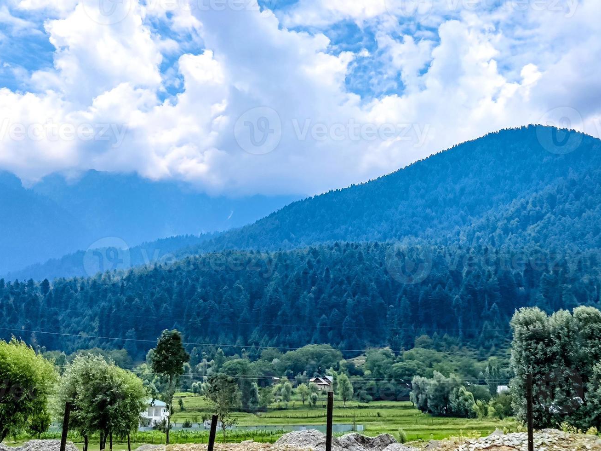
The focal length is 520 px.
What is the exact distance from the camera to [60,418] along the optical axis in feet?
122

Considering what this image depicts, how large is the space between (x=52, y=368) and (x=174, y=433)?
39.2 m

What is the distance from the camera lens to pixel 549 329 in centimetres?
2649

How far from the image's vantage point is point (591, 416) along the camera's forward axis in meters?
24.2

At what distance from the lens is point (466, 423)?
68552 millimetres

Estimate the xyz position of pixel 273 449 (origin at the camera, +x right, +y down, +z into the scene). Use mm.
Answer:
(-813, 7451, 17744)

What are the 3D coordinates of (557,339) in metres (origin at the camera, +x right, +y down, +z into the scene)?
(13.70, 6.13, 26.20)

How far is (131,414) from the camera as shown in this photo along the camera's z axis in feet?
113

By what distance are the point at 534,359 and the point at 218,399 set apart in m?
55.4

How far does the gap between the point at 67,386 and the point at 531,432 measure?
30.5 meters

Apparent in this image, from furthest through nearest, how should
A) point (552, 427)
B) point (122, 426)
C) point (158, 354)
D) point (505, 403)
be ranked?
point (505, 403) → point (158, 354) → point (122, 426) → point (552, 427)

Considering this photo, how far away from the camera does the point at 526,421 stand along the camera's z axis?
2358 centimetres

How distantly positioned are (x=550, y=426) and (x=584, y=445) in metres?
10.4

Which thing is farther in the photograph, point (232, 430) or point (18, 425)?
point (232, 430)

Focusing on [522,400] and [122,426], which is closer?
[522,400]

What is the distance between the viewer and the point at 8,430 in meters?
35.1

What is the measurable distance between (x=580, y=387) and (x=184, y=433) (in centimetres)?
5832

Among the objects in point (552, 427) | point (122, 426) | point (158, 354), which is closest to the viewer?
point (552, 427)

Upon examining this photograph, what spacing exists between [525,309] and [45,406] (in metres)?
31.1

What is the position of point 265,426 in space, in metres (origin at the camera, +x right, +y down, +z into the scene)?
(-4.74, 29.28, 77.73)

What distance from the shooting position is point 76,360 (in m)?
36.5

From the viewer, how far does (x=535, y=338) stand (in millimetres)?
26718
